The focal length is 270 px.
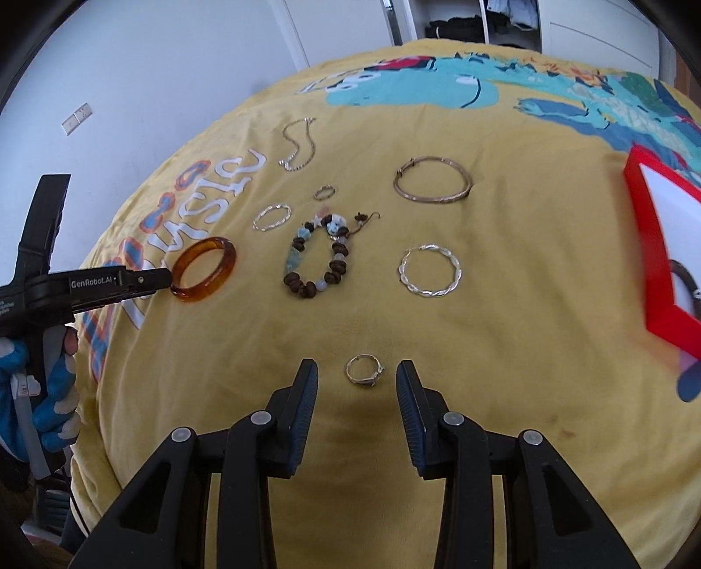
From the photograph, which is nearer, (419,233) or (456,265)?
(456,265)

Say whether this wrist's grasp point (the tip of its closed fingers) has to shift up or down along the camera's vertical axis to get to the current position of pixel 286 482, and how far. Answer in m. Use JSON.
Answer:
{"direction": "down", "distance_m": 0.062}

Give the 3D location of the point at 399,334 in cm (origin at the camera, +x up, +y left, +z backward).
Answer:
(-2.0, -2.4, -15.0)

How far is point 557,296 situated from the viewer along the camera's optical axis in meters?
0.134

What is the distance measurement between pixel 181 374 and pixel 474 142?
0.345 meters

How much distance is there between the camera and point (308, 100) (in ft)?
1.419

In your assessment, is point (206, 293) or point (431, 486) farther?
point (206, 293)

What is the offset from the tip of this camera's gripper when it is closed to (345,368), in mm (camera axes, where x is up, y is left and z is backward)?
(-2, 7, -18)

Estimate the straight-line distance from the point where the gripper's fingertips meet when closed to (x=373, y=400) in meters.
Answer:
0.019

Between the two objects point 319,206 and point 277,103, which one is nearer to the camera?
point 319,206

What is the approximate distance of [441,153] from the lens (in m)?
0.234

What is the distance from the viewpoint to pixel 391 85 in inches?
15.19

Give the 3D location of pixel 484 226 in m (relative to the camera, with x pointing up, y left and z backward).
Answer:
(0.053, -0.093, -0.176)

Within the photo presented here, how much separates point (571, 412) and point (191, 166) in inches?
24.47

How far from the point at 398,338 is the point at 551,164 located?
0.766ft

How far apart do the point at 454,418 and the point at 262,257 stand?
192 mm

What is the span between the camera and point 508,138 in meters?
0.224

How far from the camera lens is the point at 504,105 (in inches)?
10.70

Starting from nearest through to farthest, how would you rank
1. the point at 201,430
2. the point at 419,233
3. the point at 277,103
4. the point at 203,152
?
the point at 201,430 → the point at 419,233 → the point at 203,152 → the point at 277,103

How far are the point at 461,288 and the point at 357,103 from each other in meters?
0.375

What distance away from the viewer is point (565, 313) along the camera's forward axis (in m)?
0.127

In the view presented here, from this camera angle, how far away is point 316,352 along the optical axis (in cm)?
15.6

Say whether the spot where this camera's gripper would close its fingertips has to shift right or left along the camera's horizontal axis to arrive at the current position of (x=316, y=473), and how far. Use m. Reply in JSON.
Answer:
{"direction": "left", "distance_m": 0.022}

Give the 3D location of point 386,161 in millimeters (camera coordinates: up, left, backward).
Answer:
(138, -29, -246)

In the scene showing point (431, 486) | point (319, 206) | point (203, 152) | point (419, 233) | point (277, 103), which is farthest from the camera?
point (277, 103)

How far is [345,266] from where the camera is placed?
0.606 feet

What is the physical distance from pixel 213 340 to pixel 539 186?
294mm
